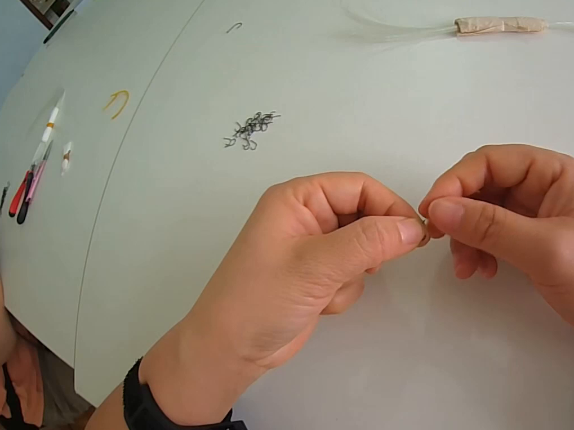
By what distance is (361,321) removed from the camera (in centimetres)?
19.2

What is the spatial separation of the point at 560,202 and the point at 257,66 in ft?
0.903

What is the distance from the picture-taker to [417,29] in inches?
10.00

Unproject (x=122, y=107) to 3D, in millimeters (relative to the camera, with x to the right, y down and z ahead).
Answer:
(-219, -138, 393)

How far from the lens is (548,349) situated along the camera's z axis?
142mm

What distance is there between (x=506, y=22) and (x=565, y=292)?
0.238 m

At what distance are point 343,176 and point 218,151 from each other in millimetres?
155

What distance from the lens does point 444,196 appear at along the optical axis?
0.139 metres

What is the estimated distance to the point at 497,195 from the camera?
0.157 meters

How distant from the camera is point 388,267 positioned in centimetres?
19.8

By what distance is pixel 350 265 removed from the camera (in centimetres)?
13.1

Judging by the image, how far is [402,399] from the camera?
16.8cm

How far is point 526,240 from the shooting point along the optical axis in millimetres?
107

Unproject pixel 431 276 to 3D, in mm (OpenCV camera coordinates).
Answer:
(83, 35, 186)

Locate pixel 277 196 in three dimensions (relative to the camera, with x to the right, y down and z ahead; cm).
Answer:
(-0.5, -0.8, 15.6)

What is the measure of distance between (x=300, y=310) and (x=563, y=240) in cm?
10.7

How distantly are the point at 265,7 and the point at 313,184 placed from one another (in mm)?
295
